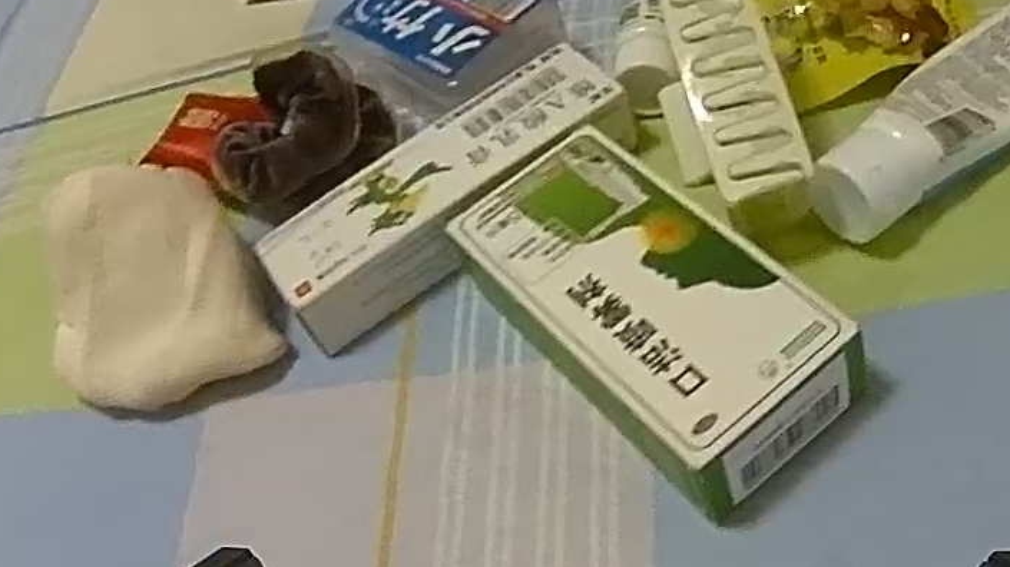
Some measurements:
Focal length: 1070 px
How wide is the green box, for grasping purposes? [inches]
2.3 in

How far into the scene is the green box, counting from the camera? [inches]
11.0 in

